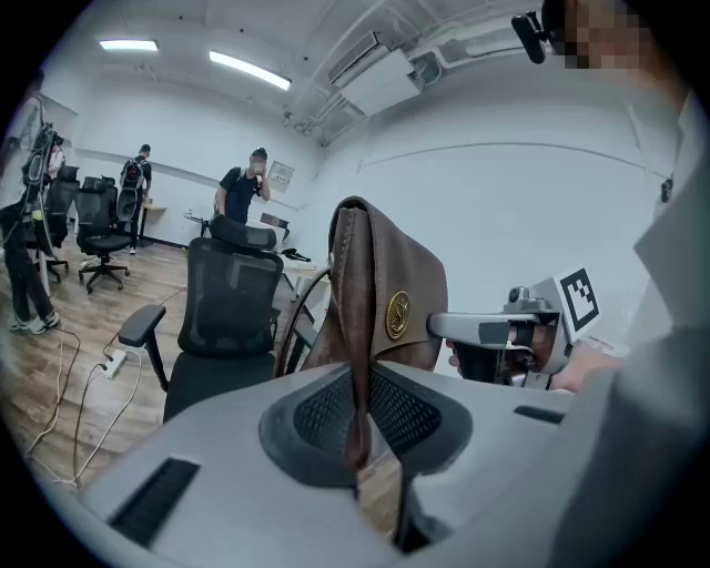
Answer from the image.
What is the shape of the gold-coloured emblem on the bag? Round
please estimate depth for the chair seen at [229, 316]
Reply in plain English. The camera sees the chair seen at [229, 316] at a depth of 70 cm.
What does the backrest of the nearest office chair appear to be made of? Black mesh
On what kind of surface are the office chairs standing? The office chairs are standing on a floor with a wood-plank appearance.
